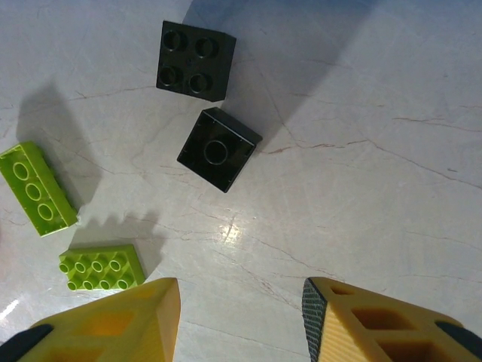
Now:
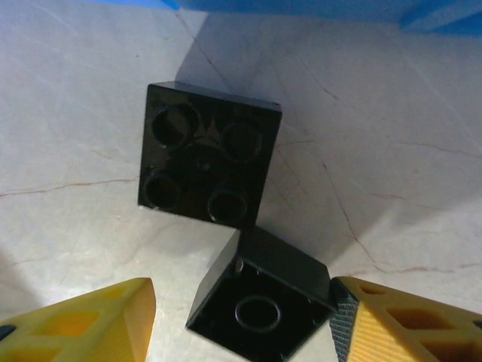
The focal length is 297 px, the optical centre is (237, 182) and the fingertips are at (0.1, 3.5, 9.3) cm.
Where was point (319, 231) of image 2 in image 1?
[261, 118]
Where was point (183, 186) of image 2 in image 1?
[178, 73]
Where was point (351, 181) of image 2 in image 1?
[277, 85]
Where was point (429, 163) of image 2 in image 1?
[322, 72]
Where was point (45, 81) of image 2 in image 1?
[115, 28]
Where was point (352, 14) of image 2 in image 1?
out of view
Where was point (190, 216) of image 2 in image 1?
[181, 91]
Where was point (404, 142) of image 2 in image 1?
[306, 59]
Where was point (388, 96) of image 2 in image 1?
[294, 32]
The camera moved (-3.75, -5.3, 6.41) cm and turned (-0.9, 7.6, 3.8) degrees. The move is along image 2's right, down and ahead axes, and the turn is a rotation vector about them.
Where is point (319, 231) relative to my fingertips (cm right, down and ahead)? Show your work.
Same point in image 1: (261, 118)
Lens distortion: small
Corrected for the turn = (261, 118) rotated by (0.9, -7.6, -3.8) degrees = (217, 113)
Shift in y = 113 - 231 = -118 px
Pixels from centre = 113 - 182 = -69 px
Depth = (focal length × move down - pixels from centre × move ahead) / shift = (297 × (-5.3) - (-69) × 6.41) / (-118) = (-1574.1 - (-442.29)) / (-118) = -1131.81 / (-118) = 9.6 cm
Right of the camera = (x - centre x) × depth / focal length = (319 - 237) × 9.6 / 297 = 2.7 cm
Down from the camera = (y - centre y) × depth / focal length = (231 - 182) × 9.6 / 297 = 1.6 cm
From the fingertips = (right, down, depth) - fingertips = (2.7, 1.6, 9.6) - (0.1, 3.5, 9.3) = (2.6, -1.9, 0.3) cm
Between the fingers? maybe
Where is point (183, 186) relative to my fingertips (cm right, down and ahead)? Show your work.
Same point in image 1: (178, 73)
Lens distortion: small
Corrected for the turn = (178, 73) rotated by (0.9, -7.6, -3.8) degrees = (128, 69)
Shift in y = 69 - 186 = -117 px
Pixels from centre = 69 - 182 = -113 px
Depth = (focal length × move down - pixels from centre × move ahead) / shift = (297 × (-5.3) - (-113) × 6.41) / (-117) = (-1574.1 - (-724.33)) / (-117) = -849.77 / (-117) = 7.3 cm
Right of the camera = (x - centre x) × depth / focal length = (183 - 237) × 7.3 / 297 = -1.3 cm
Down from the camera = (y - centre y) × depth / focal length = (186 - 182) × 7.3 / 297 = 0.1 cm
From the fingertips = (right, down, depth) - fingertips = (-1.3, 0.1, 7.3) - (0.1, 3.5, 9.3) = (-1.4, -3.4, -2.0) cm
Between the fingers? no
